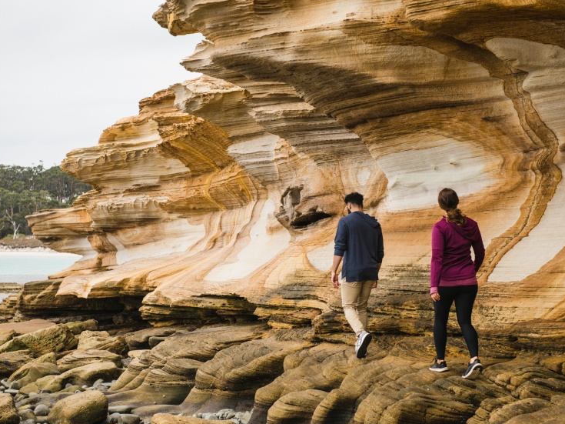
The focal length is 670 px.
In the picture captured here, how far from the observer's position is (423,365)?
19.6 ft

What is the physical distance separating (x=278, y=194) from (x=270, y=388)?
255 inches

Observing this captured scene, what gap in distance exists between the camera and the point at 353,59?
7137 millimetres

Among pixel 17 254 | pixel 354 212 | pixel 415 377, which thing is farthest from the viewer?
pixel 17 254

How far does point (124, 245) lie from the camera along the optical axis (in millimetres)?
18368

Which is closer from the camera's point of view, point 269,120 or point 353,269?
point 353,269

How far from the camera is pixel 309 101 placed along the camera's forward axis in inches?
324

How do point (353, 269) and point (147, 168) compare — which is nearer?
point (353, 269)

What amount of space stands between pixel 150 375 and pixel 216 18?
14.7 ft

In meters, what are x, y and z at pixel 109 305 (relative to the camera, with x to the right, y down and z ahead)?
(-4.18, 2.26, 16.06)

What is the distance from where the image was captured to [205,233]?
51.5 feet

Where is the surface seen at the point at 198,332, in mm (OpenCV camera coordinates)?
(-1270, 1816, 10098)

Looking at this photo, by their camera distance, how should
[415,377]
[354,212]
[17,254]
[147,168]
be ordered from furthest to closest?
[17,254], [147,168], [354,212], [415,377]

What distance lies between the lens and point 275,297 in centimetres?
936

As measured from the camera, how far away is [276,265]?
1053cm

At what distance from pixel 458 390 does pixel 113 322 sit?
11.8 meters

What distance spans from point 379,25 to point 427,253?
2524mm

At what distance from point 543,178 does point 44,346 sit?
8952mm

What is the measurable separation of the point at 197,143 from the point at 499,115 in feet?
27.7

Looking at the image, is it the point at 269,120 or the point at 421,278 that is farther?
the point at 269,120

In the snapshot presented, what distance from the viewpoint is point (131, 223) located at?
58.2 ft

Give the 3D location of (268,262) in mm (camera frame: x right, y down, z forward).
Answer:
(-233, 849, 11178)

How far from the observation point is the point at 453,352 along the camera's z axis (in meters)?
6.26
